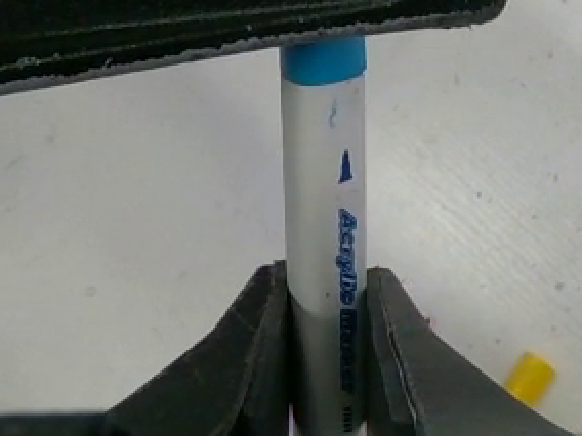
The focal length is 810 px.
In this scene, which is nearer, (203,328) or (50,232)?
(203,328)

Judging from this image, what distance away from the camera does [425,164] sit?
0.336 metres

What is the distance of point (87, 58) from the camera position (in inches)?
3.74

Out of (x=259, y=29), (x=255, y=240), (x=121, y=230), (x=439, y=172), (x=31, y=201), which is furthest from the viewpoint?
(x=31, y=201)

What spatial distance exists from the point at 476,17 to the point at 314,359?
2.29 inches

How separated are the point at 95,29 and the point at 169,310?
0.891 ft

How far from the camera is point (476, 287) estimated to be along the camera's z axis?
1.014 ft

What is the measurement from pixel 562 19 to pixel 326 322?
0.260 metres

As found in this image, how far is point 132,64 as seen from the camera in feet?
0.314

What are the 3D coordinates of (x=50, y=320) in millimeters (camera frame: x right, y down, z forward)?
(-110, 46, 379)

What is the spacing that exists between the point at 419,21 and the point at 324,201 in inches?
1.18

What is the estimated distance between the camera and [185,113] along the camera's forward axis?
0.394 m

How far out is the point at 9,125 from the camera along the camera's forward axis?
0.437 meters

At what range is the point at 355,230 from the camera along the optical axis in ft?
0.387

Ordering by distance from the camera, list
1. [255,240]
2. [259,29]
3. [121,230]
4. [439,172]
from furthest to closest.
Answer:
[121,230] > [255,240] > [439,172] > [259,29]

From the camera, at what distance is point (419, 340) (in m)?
0.106

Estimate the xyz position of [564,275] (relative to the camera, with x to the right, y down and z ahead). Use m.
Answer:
(0.102, 0.021, 0.298)

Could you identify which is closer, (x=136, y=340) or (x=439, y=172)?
(x=439, y=172)

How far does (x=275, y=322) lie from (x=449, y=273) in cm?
20.9

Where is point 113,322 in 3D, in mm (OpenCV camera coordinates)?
(-78, 46, 366)

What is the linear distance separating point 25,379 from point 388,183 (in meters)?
0.185

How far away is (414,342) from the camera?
0.345 ft

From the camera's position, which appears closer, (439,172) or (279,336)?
(279,336)
